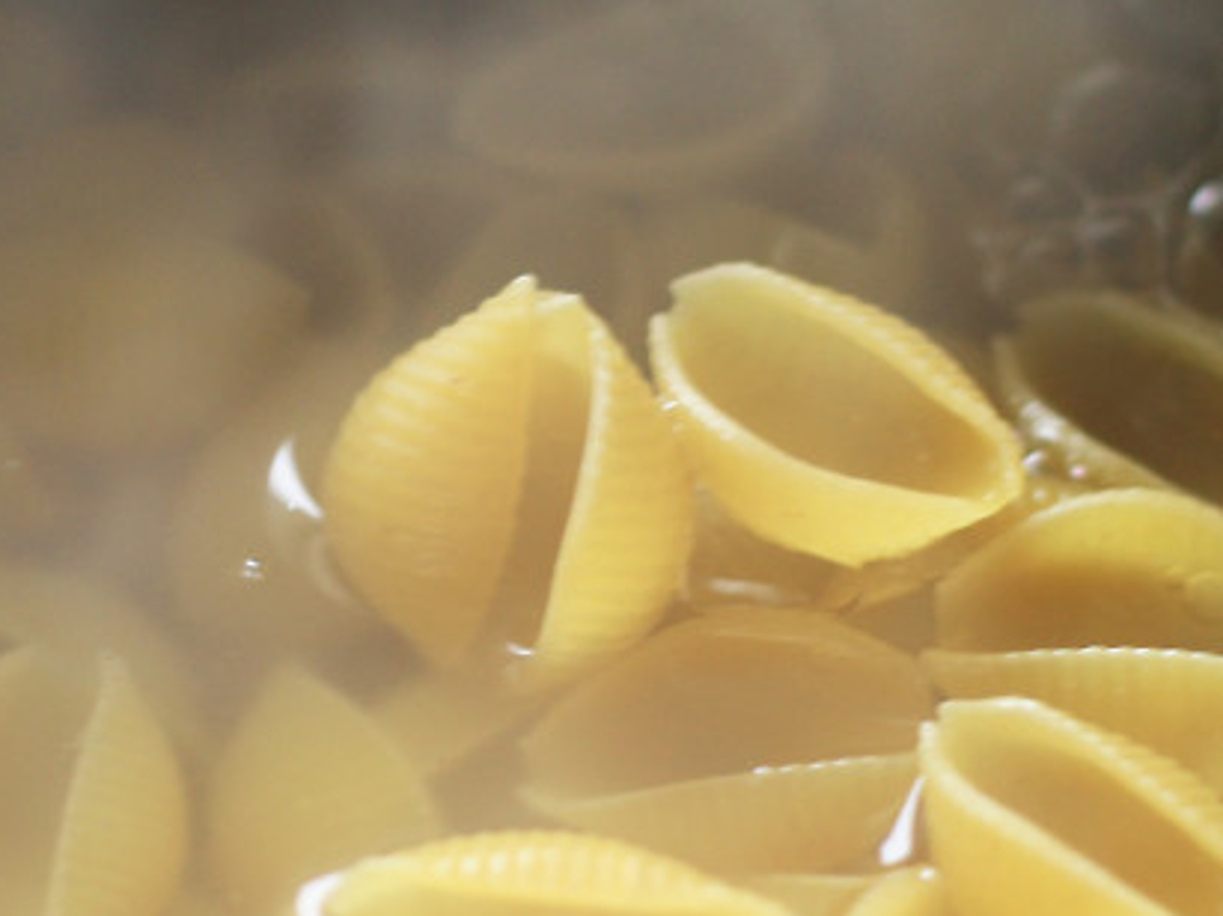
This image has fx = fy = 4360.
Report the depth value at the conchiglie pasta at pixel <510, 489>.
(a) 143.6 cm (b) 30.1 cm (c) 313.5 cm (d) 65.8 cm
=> (b)
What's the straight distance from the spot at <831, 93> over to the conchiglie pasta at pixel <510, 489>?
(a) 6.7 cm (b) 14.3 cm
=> (a)
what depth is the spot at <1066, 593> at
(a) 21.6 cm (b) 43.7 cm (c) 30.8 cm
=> (c)
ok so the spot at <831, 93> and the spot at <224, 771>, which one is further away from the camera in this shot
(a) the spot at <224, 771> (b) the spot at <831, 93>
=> (b)
